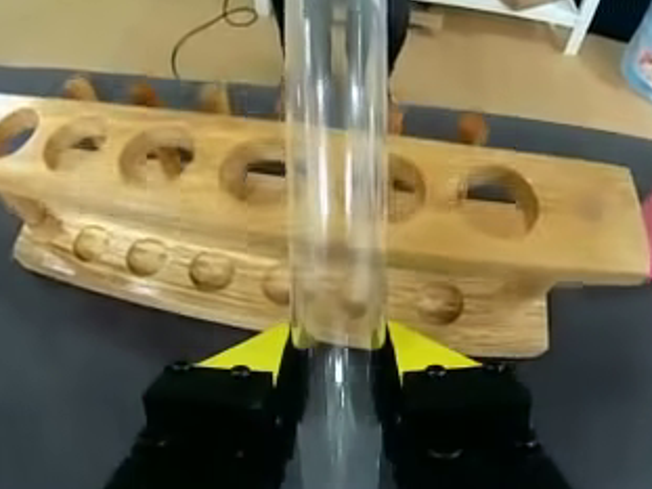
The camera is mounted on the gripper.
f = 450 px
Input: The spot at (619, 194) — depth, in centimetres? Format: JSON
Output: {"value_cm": 10.2}
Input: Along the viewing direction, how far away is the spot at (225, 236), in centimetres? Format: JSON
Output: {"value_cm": 10.4}
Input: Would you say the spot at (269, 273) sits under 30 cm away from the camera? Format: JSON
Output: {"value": true}
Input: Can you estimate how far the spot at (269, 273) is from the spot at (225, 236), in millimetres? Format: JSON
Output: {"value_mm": 68}
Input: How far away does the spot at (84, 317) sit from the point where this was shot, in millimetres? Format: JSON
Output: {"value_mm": 178}
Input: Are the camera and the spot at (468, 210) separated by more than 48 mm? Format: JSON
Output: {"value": true}
